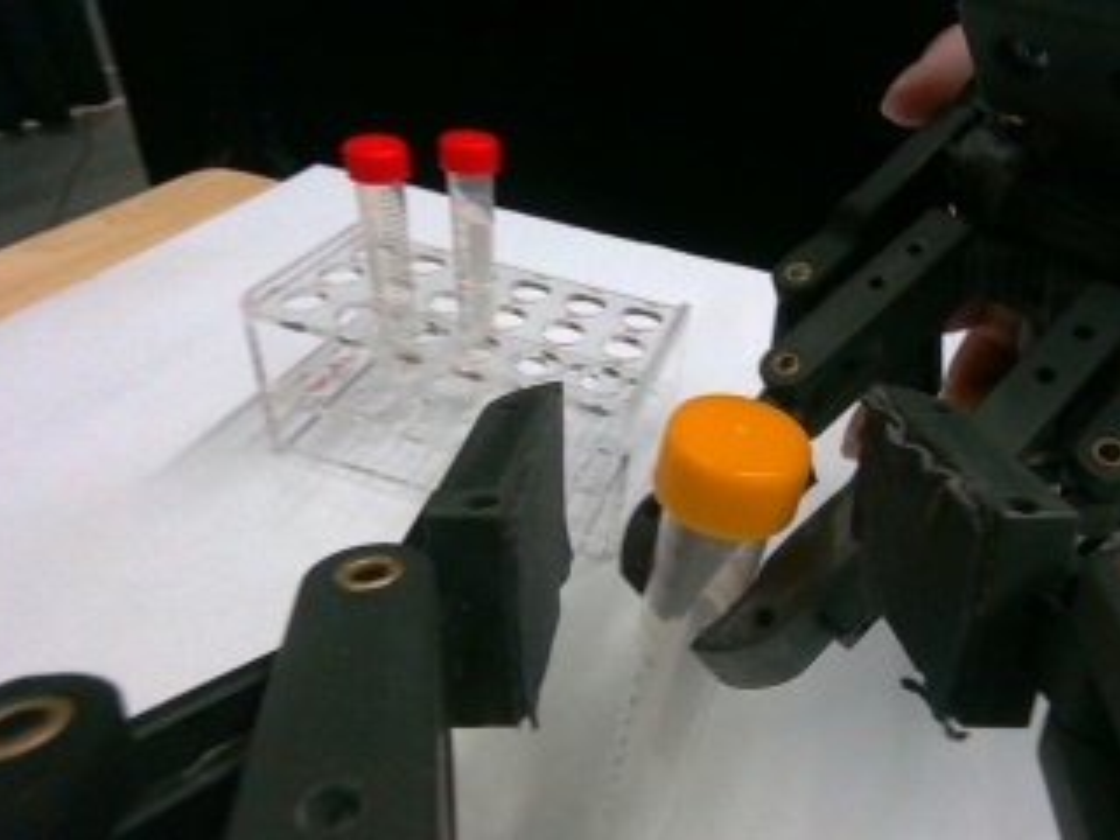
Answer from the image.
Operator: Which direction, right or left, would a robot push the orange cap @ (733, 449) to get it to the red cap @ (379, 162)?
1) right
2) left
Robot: 2
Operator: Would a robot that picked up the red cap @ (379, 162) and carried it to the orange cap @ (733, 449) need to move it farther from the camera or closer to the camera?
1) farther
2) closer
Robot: 2
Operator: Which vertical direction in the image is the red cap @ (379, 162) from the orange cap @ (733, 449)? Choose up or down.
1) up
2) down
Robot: 1
